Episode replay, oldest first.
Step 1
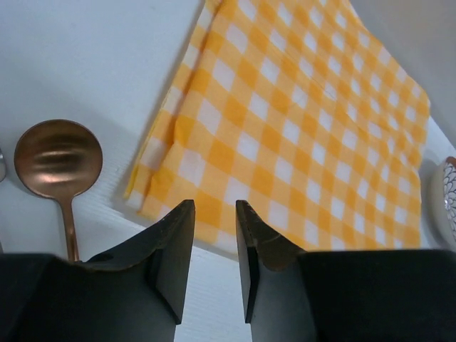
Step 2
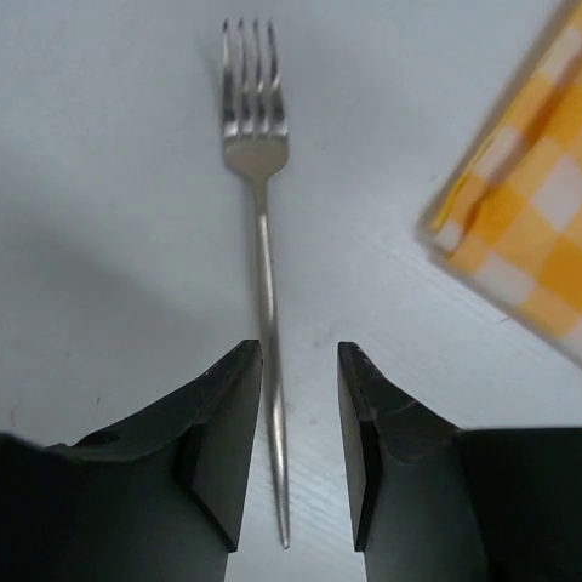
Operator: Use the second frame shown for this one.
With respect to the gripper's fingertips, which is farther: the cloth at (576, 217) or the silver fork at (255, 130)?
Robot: cloth
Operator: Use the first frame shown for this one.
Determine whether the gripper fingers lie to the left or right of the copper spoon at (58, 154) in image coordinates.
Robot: right
